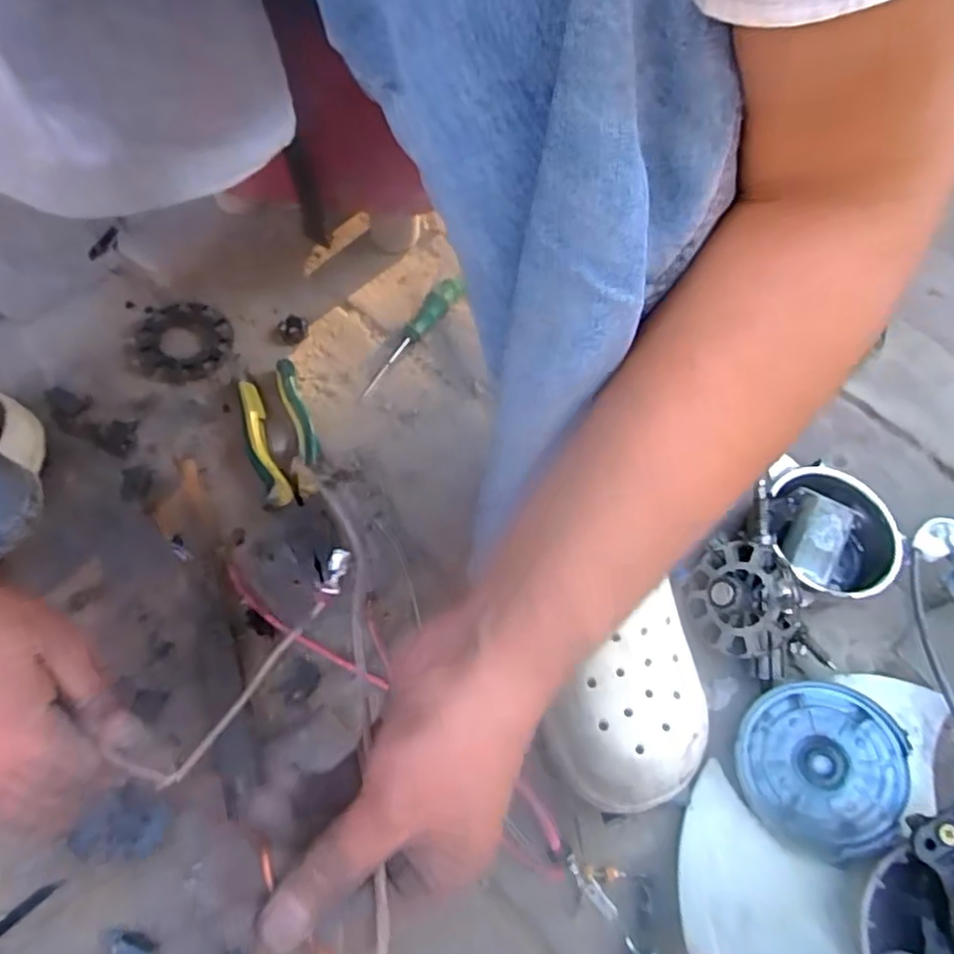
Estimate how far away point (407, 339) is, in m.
0.586
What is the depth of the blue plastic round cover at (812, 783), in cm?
42.6
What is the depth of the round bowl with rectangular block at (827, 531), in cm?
50.4
